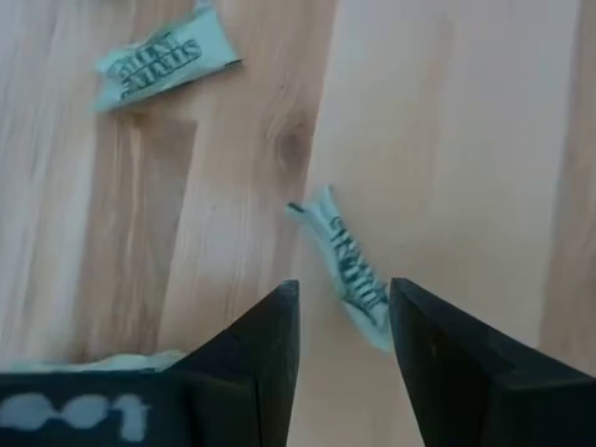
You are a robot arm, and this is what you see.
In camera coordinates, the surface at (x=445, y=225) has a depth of 13.9 cm.
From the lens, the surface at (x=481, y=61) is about 14.3 cm away.
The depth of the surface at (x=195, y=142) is 15.1 cm.
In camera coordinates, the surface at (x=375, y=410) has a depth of 13.4 cm.
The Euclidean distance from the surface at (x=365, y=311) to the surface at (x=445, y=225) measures 4.2 cm.
